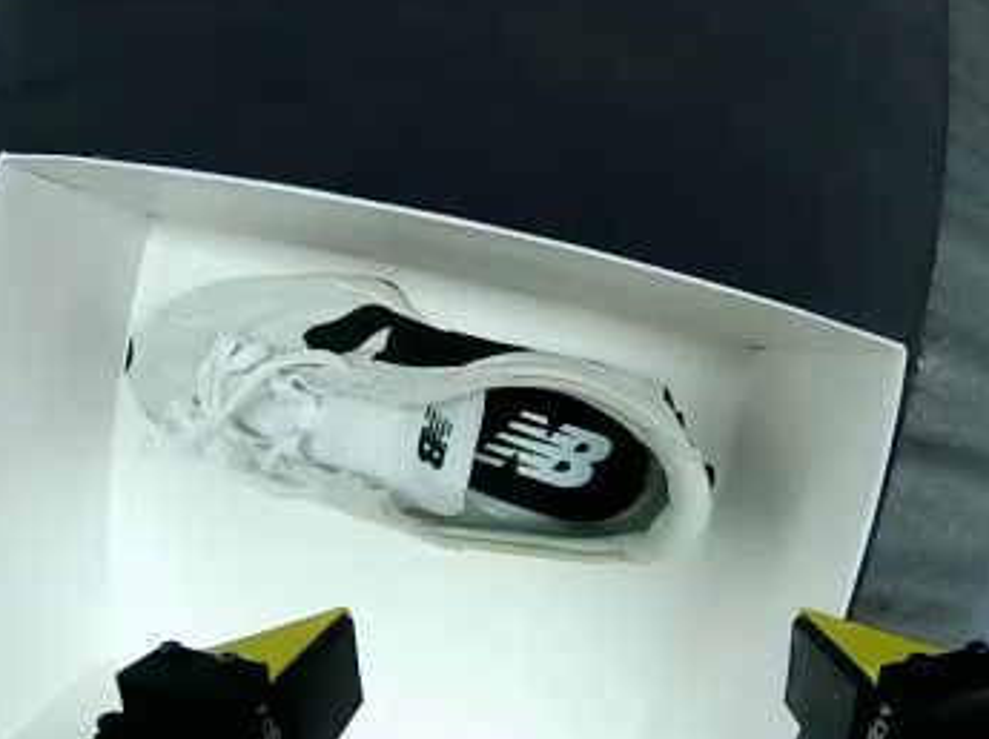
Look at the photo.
Placing a thin print of this photo face down on a lightbox and looking down through the paper, which side would the sneaker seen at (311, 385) appear on: right or left?
Right.
Of the right or left border of the picture, which does the sneaker sit nearer to?
Left.
